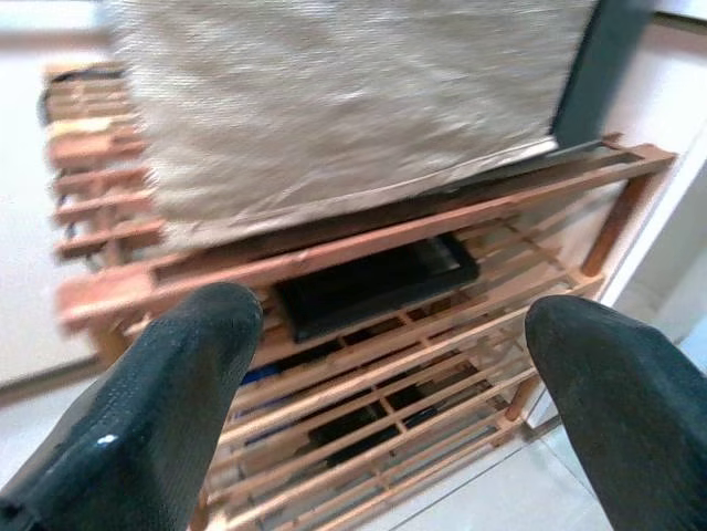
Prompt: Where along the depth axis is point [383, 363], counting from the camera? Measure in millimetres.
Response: 484

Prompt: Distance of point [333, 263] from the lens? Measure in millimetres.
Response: 324

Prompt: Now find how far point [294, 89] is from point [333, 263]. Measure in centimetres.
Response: 12.5

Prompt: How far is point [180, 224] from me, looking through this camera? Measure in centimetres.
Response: 25.9

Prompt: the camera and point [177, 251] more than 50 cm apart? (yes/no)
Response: No.

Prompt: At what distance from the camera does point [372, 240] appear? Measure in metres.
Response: 0.329

